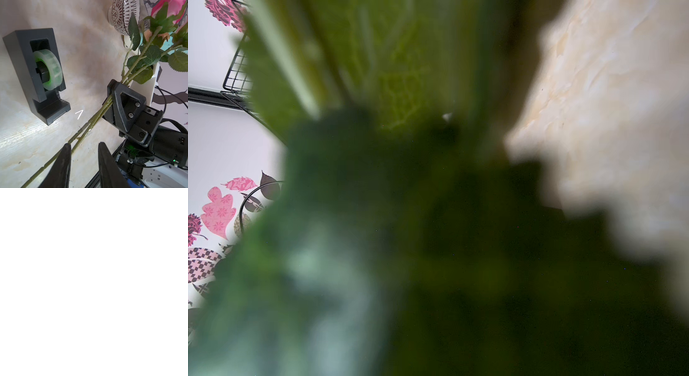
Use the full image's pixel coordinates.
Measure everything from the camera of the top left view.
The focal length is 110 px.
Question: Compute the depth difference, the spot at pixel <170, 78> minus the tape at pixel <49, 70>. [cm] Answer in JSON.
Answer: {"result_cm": 52.6}

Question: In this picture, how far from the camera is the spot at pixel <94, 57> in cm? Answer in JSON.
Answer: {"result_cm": 28.3}

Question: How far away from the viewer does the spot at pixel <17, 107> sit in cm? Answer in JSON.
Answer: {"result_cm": 15.4}

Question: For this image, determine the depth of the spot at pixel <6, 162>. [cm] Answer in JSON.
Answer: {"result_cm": 15.6}

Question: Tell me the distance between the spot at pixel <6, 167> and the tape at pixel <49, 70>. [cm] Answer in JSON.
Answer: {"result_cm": 16.7}

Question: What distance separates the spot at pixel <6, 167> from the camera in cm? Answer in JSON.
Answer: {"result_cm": 15.8}

